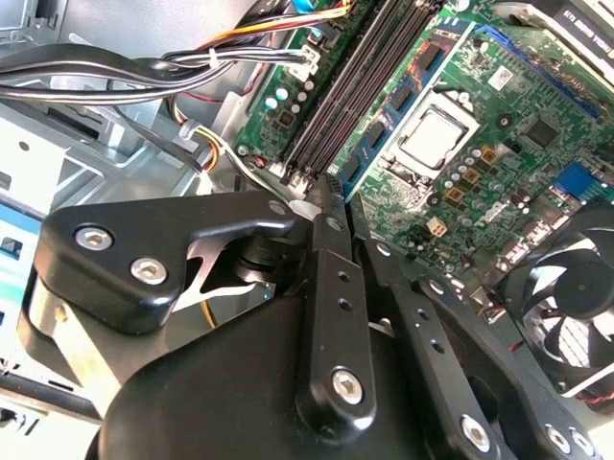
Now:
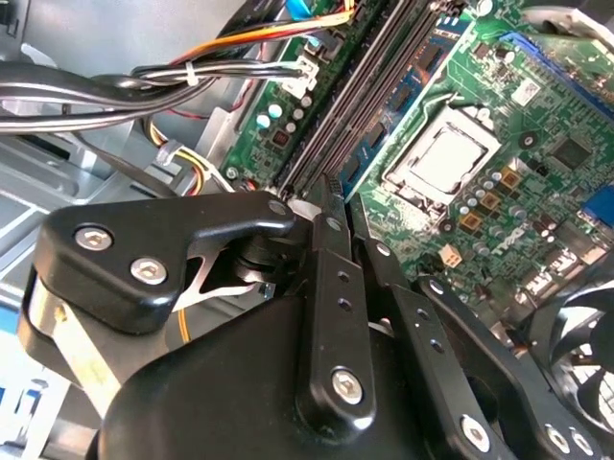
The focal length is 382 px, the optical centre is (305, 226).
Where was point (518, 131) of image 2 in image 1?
[495, 113]
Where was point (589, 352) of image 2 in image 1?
[555, 305]
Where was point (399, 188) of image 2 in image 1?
[391, 164]
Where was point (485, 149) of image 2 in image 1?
[466, 129]
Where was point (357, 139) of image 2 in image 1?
[353, 120]
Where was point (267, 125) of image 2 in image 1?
[274, 106]
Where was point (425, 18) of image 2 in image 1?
[411, 13]
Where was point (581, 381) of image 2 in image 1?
[548, 330]
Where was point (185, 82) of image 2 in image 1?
[208, 65]
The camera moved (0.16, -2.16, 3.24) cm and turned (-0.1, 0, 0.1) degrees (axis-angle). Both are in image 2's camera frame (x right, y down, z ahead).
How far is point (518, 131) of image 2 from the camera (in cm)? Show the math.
In image 1: (495, 113)
Lens distortion: small
With the camera's turn undone = (495, 113) rotated by (0.1, 0, -0.1) degrees = (495, 112)
Shift in x = 495 - 518 = -23 px
Pixels from centre = 495 - 305 = 190 px
Depth = (focal length * move right - pixels from centre * move ahead) / shift = (382 * 0.16 - 190 * 3.24) / (-23) = (61.12 - 615.6) / (-23) = -554.48 / (-23) = 24.1 cm
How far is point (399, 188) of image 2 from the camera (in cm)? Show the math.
In image 1: (391, 164)
Lens distortion: small
With the camera's turn undone = (391, 164) rotated by (0.1, 0, -0.1) degrees = (391, 163)
Shift in y = 163 - 188 = -25 px
Pixels from centre = 163 - 226 = -63 px
Depth = (focal length * move down - pixels from centre * move ahead) / shift = (382 * (-2.16) - (-63) * 3.24) / (-25) = (-825.12 - (-204.12)) / (-25) = -621 / (-25) = 24.8 cm
